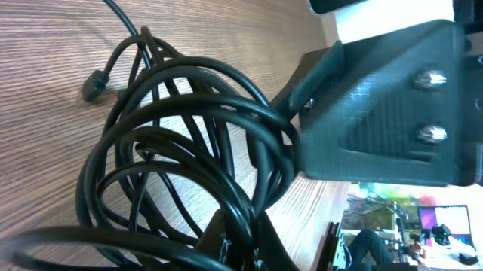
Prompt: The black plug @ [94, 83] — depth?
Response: 16.2cm

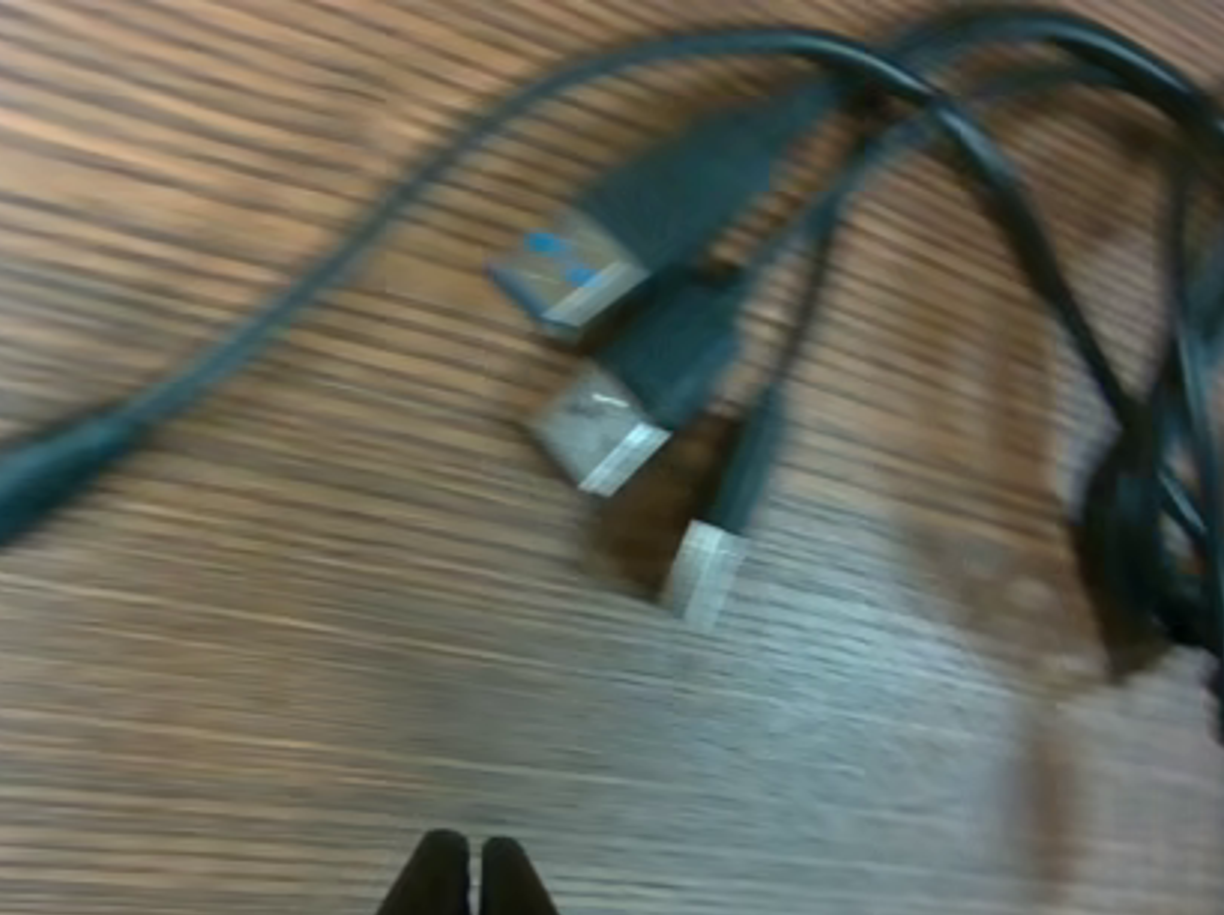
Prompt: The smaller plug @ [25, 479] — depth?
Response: 9.9cm

